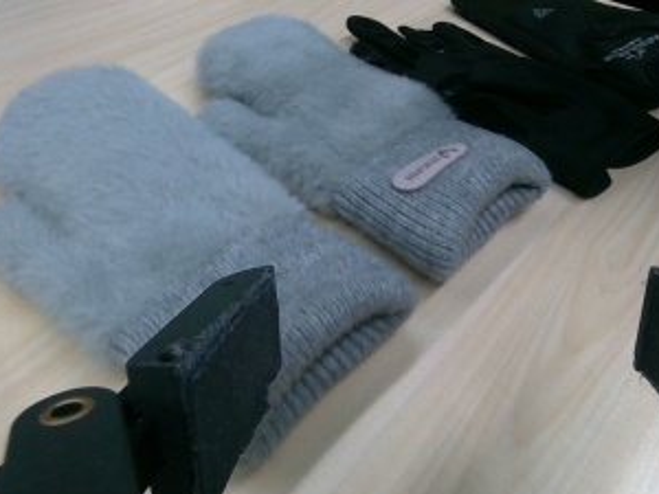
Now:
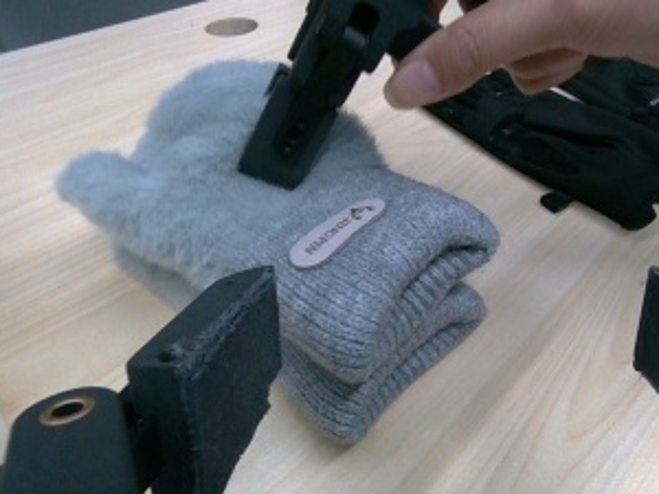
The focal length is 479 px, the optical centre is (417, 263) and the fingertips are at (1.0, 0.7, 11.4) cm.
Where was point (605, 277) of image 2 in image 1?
[557, 252]
